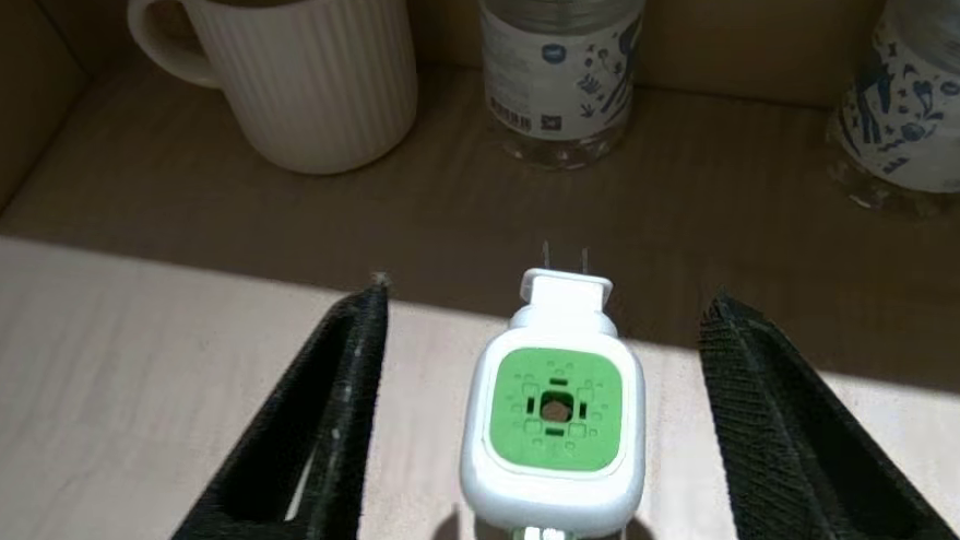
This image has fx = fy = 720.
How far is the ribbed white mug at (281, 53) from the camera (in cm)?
32.9
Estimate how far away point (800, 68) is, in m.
0.336
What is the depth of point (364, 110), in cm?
32.0
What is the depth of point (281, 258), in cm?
32.0
